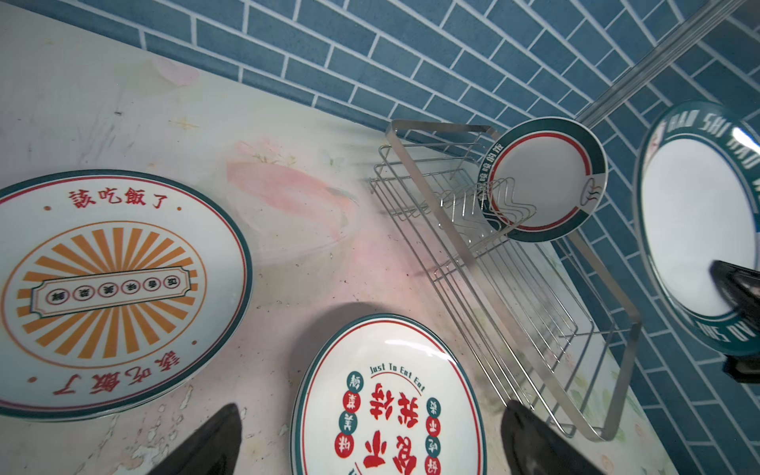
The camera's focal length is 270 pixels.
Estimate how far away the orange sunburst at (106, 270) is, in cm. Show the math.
Actual size ~ 10.5 cm
Opposite edges: (104, 222), (110, 359)
Apparent size = sqrt((110 - 104)**2 + (359 - 222)**2) = 137 px
Distance from the camera = focal length * actual size / apparent size = 270 * 10.5 / 137 = 20.7 cm
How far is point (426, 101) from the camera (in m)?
0.548
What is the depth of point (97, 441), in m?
0.183
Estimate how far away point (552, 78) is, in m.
0.569
